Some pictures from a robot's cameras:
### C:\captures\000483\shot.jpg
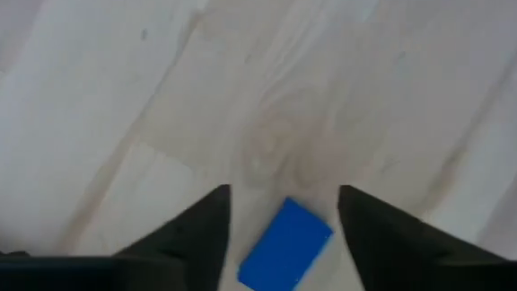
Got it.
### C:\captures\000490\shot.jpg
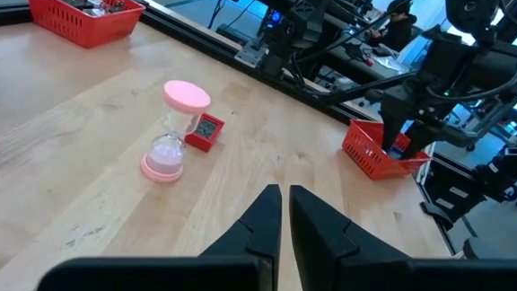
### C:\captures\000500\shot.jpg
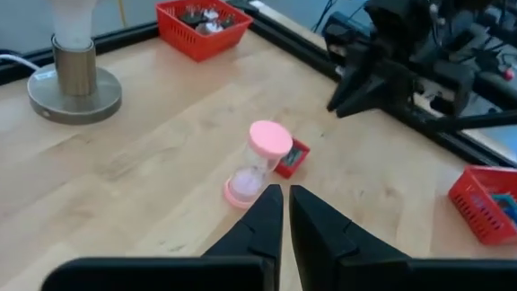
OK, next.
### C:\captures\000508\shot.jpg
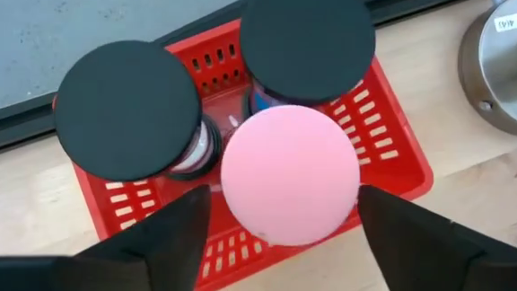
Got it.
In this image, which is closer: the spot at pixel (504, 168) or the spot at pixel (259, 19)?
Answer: The spot at pixel (259, 19)
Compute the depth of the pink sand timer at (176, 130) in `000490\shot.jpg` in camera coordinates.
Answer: 277 mm
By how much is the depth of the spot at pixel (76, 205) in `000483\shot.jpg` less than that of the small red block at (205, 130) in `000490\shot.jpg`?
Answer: 186 mm
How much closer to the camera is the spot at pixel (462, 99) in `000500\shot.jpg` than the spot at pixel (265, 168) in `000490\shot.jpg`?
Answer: 122 mm
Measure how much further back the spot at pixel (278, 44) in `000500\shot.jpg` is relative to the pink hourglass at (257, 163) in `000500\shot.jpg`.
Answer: 356 mm
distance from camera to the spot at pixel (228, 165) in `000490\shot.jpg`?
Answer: 371 mm
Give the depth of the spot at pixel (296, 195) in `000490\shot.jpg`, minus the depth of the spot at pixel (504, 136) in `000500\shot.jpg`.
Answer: -592 mm
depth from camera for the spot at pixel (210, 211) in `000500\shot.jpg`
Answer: 313 mm
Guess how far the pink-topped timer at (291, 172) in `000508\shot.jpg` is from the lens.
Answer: 90 mm
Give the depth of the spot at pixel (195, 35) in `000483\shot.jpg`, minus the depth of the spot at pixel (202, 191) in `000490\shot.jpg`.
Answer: -131 mm
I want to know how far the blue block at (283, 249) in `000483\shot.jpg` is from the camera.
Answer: 187 mm
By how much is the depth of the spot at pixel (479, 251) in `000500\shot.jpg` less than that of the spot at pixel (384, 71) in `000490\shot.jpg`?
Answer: 607 mm
